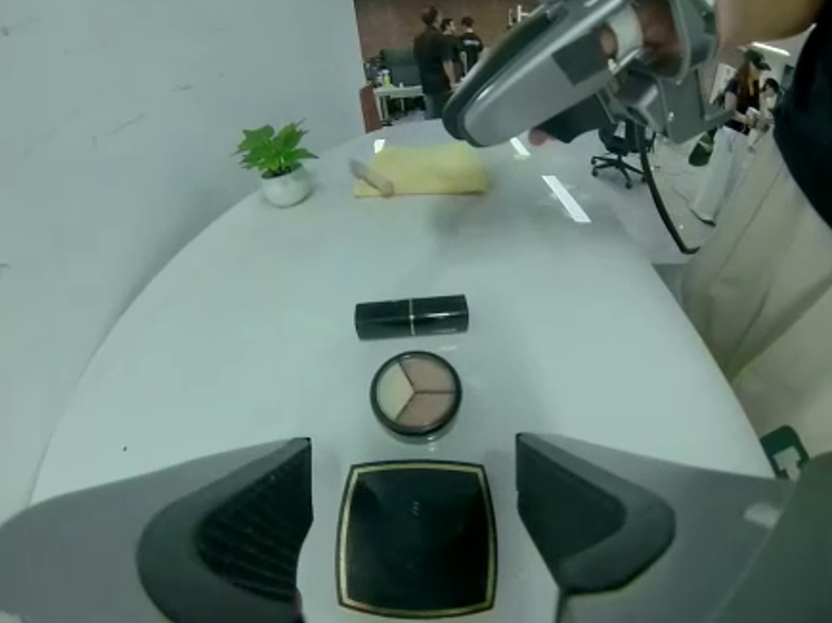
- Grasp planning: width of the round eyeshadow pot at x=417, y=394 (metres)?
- 0.047 metres
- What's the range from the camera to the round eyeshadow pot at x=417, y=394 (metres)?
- 0.149 metres
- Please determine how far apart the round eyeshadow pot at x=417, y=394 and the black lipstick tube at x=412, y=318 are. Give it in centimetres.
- 5.0 centimetres
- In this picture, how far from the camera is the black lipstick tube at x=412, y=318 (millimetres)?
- 180 millimetres
